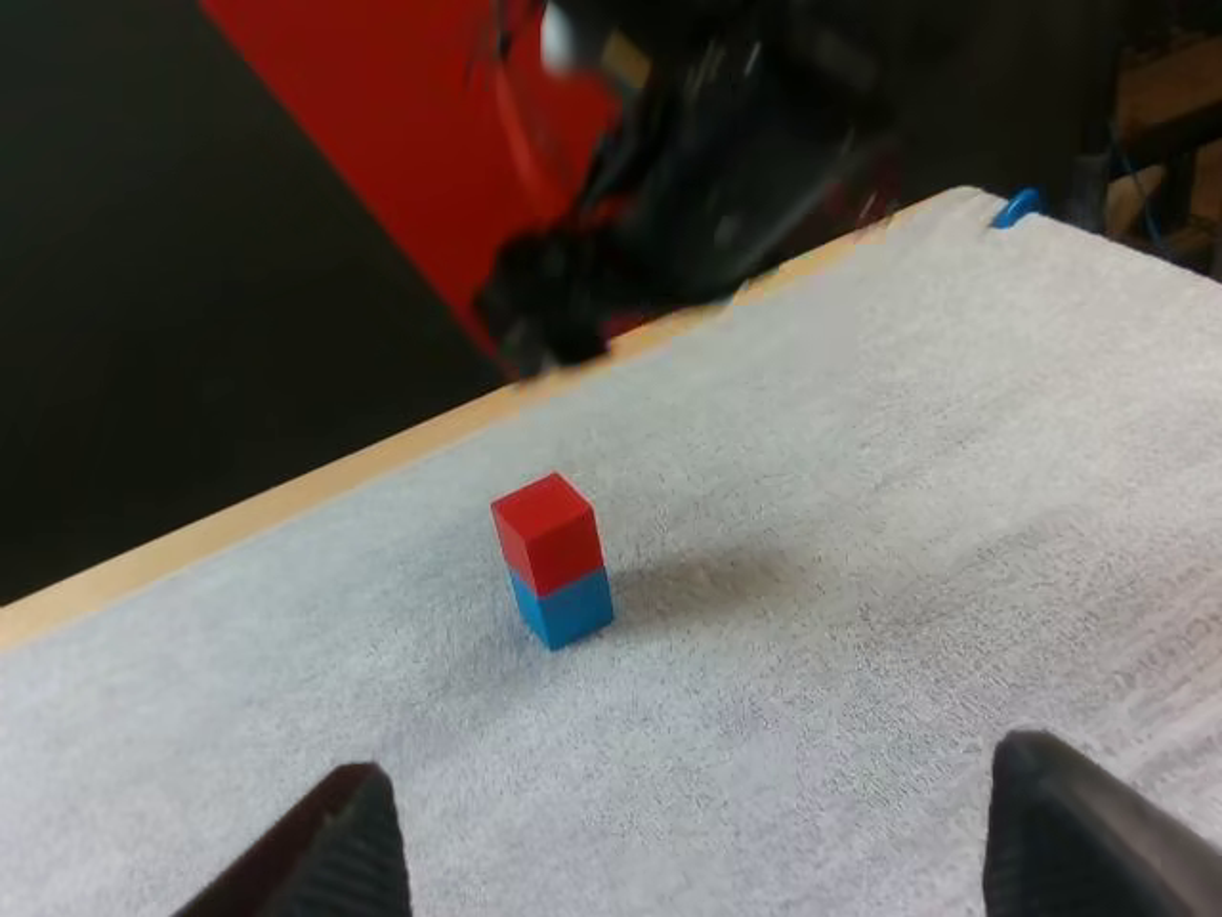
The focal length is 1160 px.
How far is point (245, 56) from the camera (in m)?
0.93
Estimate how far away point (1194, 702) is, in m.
0.53
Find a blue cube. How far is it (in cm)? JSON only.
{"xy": [568, 608], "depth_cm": 60.1}
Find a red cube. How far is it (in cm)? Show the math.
Location: (548, 530)
Opposite edges: (525, 486), (572, 580)
Size in pixels = √((572 − 525)² + (580 − 486)²) = 105 px
Actual size ≈ 5.4 cm
Distance = focal length × actual size / size in pixels = 1160 × 5.4 / 105 = 59.7 cm
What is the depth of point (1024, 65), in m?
1.34
